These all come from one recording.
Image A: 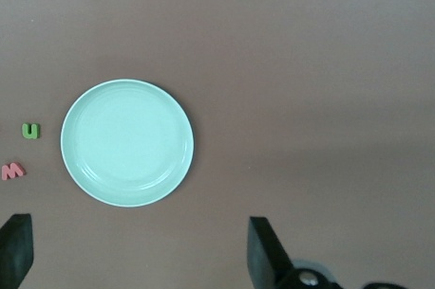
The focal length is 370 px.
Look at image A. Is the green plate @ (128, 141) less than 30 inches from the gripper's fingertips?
Yes
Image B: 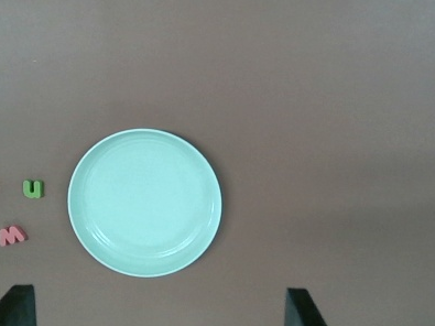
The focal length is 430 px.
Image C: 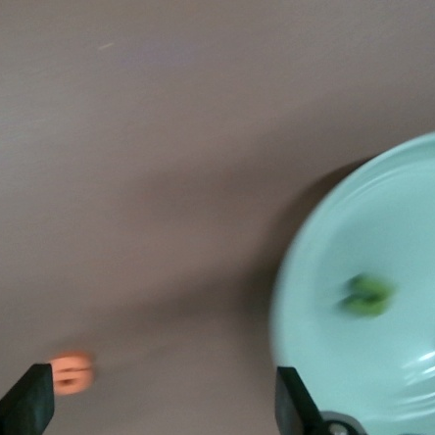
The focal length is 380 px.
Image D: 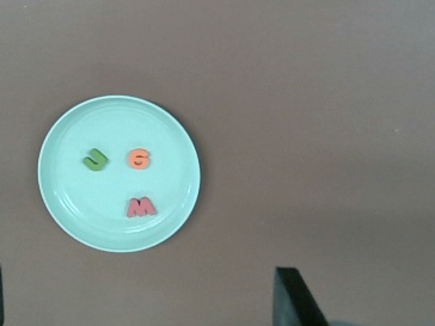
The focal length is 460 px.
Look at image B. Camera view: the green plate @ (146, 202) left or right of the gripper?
Left
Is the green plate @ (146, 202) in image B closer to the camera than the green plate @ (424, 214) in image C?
No
